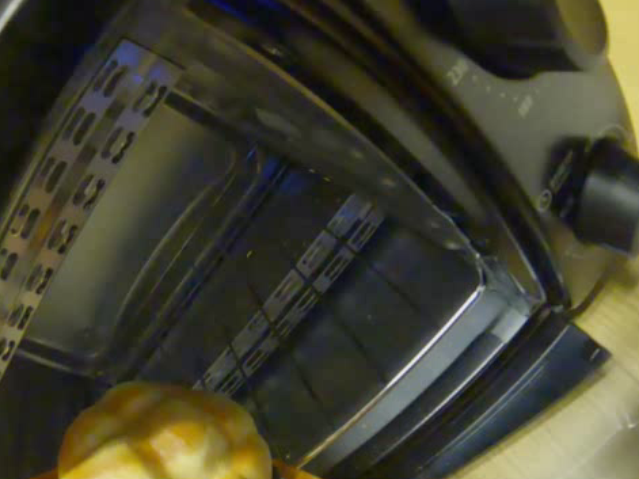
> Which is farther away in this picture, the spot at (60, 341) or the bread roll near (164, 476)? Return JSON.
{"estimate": "spot at (60, 341)"}
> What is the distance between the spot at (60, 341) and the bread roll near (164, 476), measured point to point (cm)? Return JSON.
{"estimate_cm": 38.6}
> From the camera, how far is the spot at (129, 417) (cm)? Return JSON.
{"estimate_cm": 10.3}
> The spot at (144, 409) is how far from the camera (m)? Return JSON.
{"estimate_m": 0.107}
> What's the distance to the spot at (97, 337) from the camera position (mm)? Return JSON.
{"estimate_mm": 413}
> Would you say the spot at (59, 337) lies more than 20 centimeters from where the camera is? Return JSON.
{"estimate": true}
